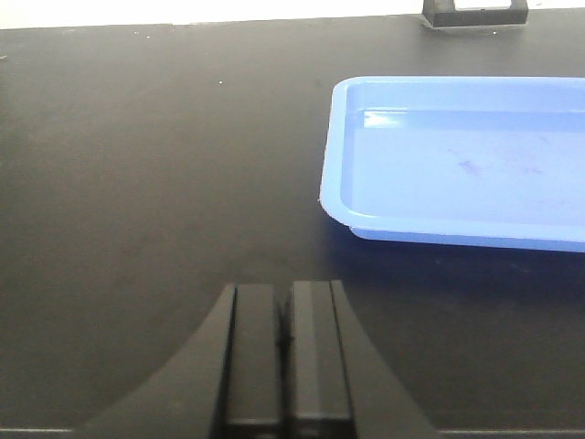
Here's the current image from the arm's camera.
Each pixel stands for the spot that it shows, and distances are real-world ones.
Question: Estimate the distance that separates the spot at column 498, row 190 and the spot at column 395, row 293. Tell me briefly.
Answer: Around 5.7 inches, point to point.

Question: Order the spot at column 17, row 170 and the spot at column 569, row 198 by distance to the camera: which is closest? Answer in a sentence.
Answer: The spot at column 569, row 198 is nearer the lens.

Question: Depth reading at the spot at column 168, row 30? Answer in a sentence.
Answer: It's about 30.3 inches away.

Question: What is the depth value of the spot at column 395, row 293? Tell me briefly.
Answer: Maybe 11.3 inches.

Question: how far apart the spot at column 569, row 198 and the spot at column 320, row 64
Tell me briefly.
Answer: 14.3 inches

Question: What depth does the camera see the spot at column 320, row 64 at? Tell me briefly.
Answer: 24.2 inches.

Question: What distance is the spot at column 431, row 161 from the camera at? Tell me briefly.
Answer: Looks like 15.9 inches.

Question: The spot at column 498, row 190 is how far from the camera? Tell me briefly.
Answer: Approximately 14.3 inches.

